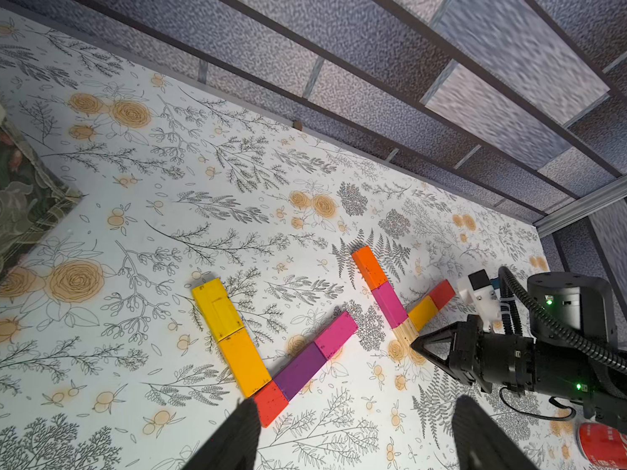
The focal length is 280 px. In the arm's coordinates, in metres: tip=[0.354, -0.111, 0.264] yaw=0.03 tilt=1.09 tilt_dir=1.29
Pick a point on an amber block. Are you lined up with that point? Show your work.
Amber block: pixel (243, 363)
Where the gripper would land, going straight down: (229, 422)
Offset right in the picture ~ 0.000 m
Offset up in the picture ~ 0.049 m
Picture right, in the arm's axes = (cos(yaw), sin(yaw)) = (cos(0.03), sin(0.03)) = (1.000, 0.030)
Picture up, in the arm's axes = (-sin(yaw), cos(yaw)) = (-0.030, 1.000)
Move = offset right * picture right + offset up * picture up = 0.000 * (1.000, 0.030) + 0.049 * (-0.030, 1.000) = (-0.001, 0.049) m
Target = tip + move = (0.354, -0.111) + (-0.001, 0.049) = (0.353, -0.062) m
Length of the move = sqrt((-0.001)**2 + 0.049**2) = 0.049 m
Lined up (within 0.02 m)? 0.049 >= 0.02, so no
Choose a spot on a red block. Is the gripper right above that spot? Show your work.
Red block: pixel (271, 402)
Where the gripper would land, going straight down: (229, 422)
Offset right in the picture ~ 0.035 m
Offset up in the picture ~ 0.016 m
Picture right, in the arm's axes = (cos(yaw), sin(yaw)) = (cos(0.03), sin(0.03)) = (1.000, 0.030)
Picture up, in the arm's axes = (-sin(yaw), cos(yaw)) = (-0.030, 1.000)
Move = offset right * picture right + offset up * picture up = 0.035 * (1.000, 0.030) + 0.016 * (-0.030, 1.000) = (0.035, 0.017) m
Target = tip + move = (0.354, -0.111) + (0.035, 0.017) = (0.389, -0.094) m
Length of the move = sqrt(0.035**2 + 0.017**2) = 0.039 m
Lined up (within 0.02 m)? 0.039 >= 0.02, so no
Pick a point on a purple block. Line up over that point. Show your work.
Purple block: pixel (300, 369)
Where the gripper would land, going straight down: (229, 422)
Offset right in the picture ~ 0.062 m
Offset up in the picture ~ 0.048 m
Picture right, in the arm's axes = (cos(yaw), sin(yaw)) = (cos(0.03), sin(0.03)) = (1.000, 0.030)
Picture up, in the arm's axes = (-sin(yaw), cos(yaw)) = (-0.030, 1.000)
Move = offset right * picture right + offset up * picture up = 0.062 * (1.000, 0.030) + 0.048 * (-0.030, 1.000) = (0.061, 0.050) m
Target = tip + move = (0.354, -0.111) + (0.061, 0.050) = (0.415, -0.061) m
Length of the move = sqrt(0.061**2 + 0.050**2) = 0.079 m
Lined up to begin with (within 0.02 m)? 0.079 >= 0.02, so no
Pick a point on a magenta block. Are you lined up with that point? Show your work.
Magenta block: pixel (336, 332)
Where the gripper would land, going straight down: (229, 422)
Offset right in the picture ~ 0.107 m
Offset up in the picture ~ 0.093 m
Picture right, in the arm's axes = (cos(yaw), sin(yaw)) = (cos(0.03), sin(0.03)) = (1.000, 0.030)
Picture up, in the arm's axes = (-sin(yaw), cos(yaw)) = (-0.030, 1.000)
Move = offset right * picture right + offset up * picture up = 0.107 * (1.000, 0.030) + 0.093 * (-0.030, 1.000) = (0.104, 0.096) m
Target = tip + move = (0.354, -0.111) + (0.104, 0.096) = (0.458, -0.015) m
Length of the move = sqrt(0.104**2 + 0.096**2) = 0.142 m
Lined up (within 0.02 m)? 0.142 >= 0.02, so no
